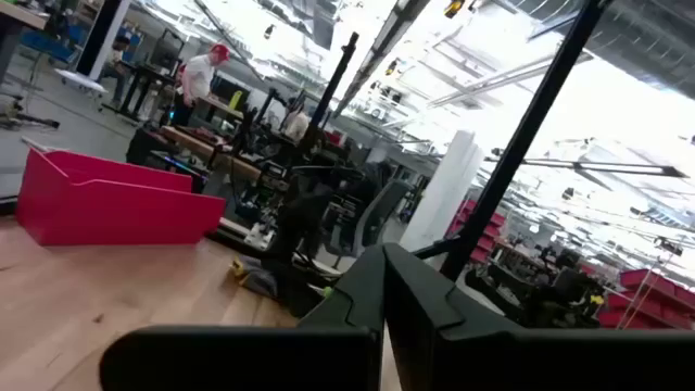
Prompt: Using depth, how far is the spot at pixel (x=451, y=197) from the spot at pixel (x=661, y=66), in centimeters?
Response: 320cm

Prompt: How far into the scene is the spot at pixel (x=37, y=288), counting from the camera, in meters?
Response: 0.38m

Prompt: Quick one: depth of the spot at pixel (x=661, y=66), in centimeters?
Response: 265cm

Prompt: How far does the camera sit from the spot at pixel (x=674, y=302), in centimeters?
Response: 517cm

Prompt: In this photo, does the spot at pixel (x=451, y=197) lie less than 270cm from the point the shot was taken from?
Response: no

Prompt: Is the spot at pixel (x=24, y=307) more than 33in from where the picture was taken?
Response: no

